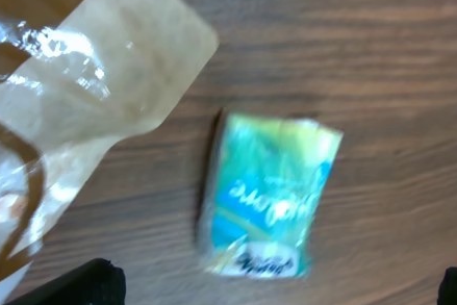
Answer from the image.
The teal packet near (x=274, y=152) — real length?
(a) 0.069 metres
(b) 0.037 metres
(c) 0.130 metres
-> a
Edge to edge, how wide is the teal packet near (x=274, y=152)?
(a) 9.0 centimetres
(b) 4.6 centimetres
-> b
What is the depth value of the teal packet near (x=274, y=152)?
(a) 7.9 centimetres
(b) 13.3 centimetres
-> b
